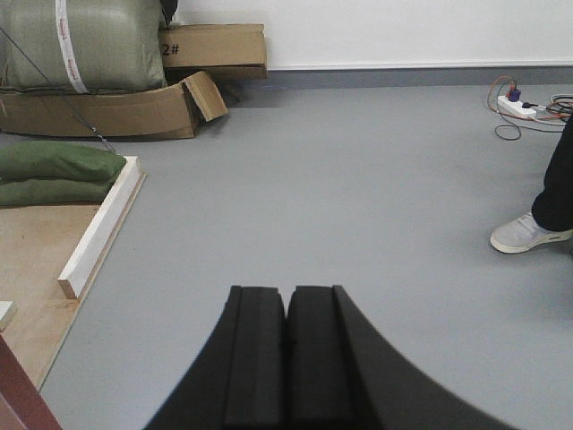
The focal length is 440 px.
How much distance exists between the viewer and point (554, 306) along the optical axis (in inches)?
49.32

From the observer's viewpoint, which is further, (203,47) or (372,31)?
(372,31)

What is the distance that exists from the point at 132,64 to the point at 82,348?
115.7 cm

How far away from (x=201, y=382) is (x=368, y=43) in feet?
8.079

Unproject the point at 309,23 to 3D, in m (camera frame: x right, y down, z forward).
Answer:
(0.119, -0.912, 2.303)

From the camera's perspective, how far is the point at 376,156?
1915 millimetres

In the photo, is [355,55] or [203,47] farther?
[355,55]

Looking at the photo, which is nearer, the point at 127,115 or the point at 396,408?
the point at 396,408

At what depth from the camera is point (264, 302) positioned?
12.0 centimetres

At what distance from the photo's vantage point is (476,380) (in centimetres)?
108.2

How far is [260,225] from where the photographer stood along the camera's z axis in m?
1.562

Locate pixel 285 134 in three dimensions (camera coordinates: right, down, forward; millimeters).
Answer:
(-5, -309, 2086)

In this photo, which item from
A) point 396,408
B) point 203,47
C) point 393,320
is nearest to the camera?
point 396,408

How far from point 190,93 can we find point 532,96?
5.731ft

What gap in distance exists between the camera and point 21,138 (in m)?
2.122

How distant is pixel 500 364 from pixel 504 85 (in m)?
1.799

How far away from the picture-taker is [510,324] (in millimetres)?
1209

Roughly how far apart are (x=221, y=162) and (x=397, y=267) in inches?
35.15

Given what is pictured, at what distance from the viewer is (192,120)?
207.5 centimetres

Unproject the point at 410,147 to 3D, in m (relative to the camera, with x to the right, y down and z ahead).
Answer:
(0.548, -0.236, 1.969)

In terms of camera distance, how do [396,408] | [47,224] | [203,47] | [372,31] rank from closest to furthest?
[396,408] → [47,224] → [203,47] → [372,31]

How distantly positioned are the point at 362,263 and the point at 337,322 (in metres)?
1.317

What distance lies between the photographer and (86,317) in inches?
49.61
